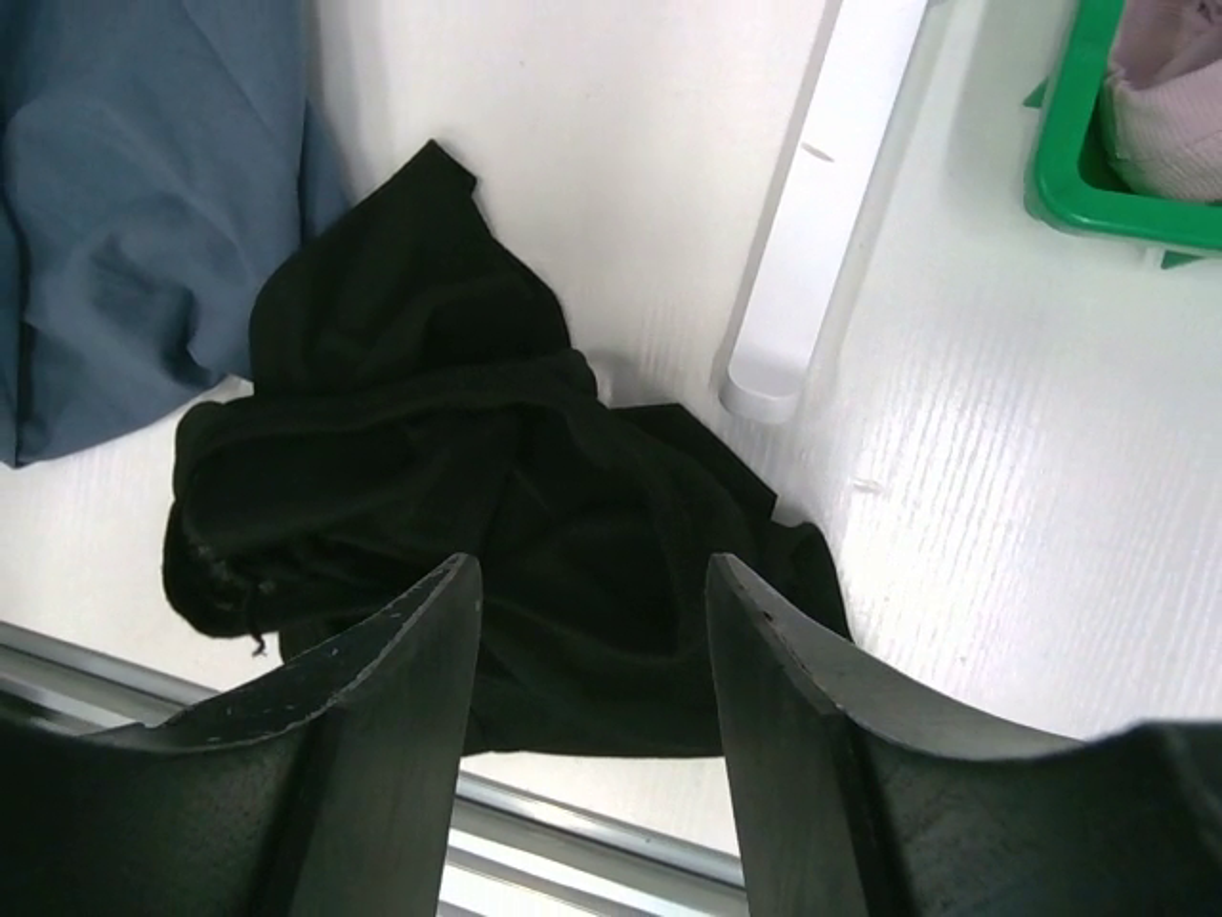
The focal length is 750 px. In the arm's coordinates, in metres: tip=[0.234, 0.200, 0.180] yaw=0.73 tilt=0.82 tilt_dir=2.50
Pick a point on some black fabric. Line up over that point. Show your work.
Black fabric: pixel (422, 421)
Where the gripper would land: (653, 510)
Gap right in the picture ≈ -0.084 m
Gap up in the picture ≈ 0.027 m
Picture right, in the arm's axes = (cos(yaw), sin(yaw)) = (cos(0.73), sin(0.73)) = (0.745, 0.667)
Picture up, in the arm's axes = (-sin(yaw), cos(yaw)) = (-0.667, 0.745)
Move = gap right · picture right + gap up · picture up = -0.084 · (0.745, 0.667) + 0.027 · (-0.667, 0.745) = (-0.081, -0.036) m
New position = tip + move = (0.234, 0.200) + (-0.081, -0.036) = (0.153, 0.164) m
Distance to move = √((-0.081)² + (-0.036)²) = 0.089 m
Lined up to begin with (within 0.02 m)? 0.089 ≥ 0.02, so no
